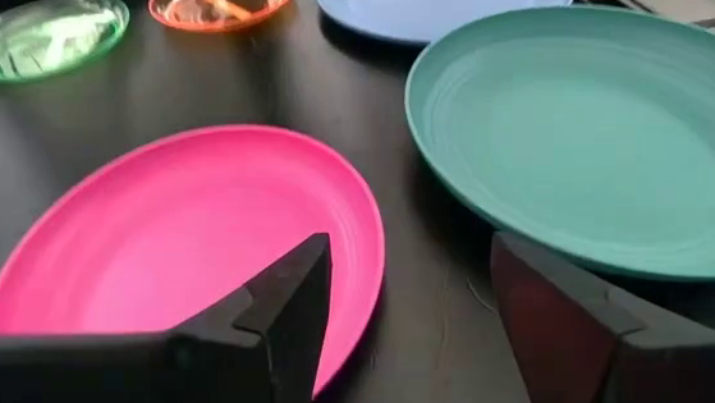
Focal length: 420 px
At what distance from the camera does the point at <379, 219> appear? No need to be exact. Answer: About 23 centimetres from the camera.
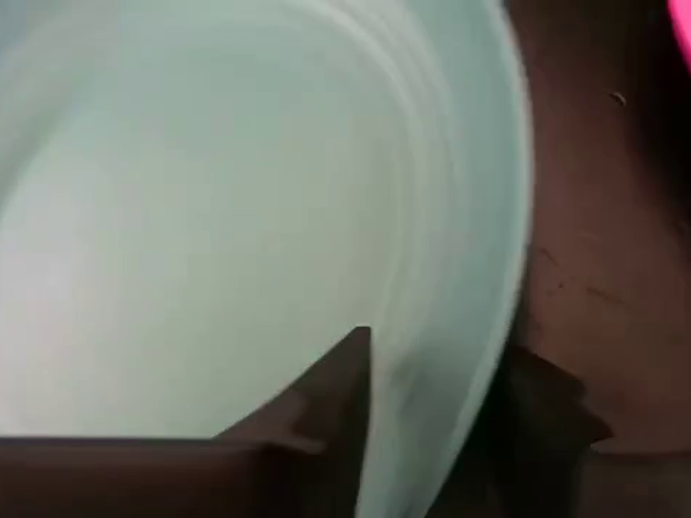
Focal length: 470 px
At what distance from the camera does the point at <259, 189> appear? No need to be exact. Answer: About 16 centimetres from the camera.
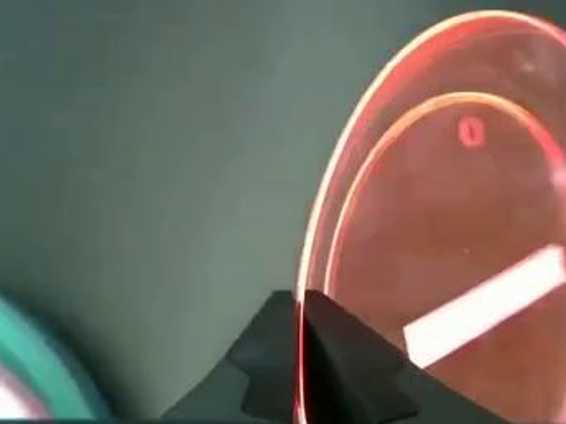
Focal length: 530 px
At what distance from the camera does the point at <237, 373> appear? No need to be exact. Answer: About 7 centimetres from the camera.
